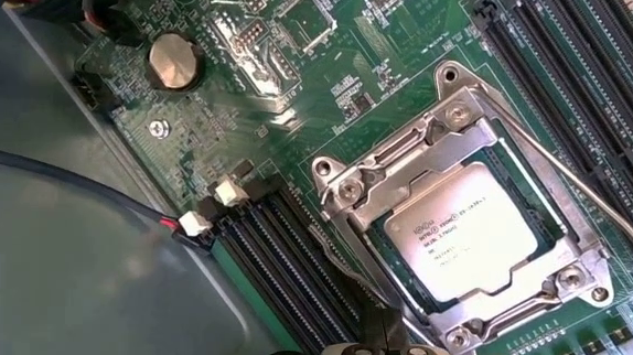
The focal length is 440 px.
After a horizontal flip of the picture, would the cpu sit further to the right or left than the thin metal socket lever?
Right

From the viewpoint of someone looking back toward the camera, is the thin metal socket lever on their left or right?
Left

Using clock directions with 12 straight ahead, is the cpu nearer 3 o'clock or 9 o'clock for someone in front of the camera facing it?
9 o'clock

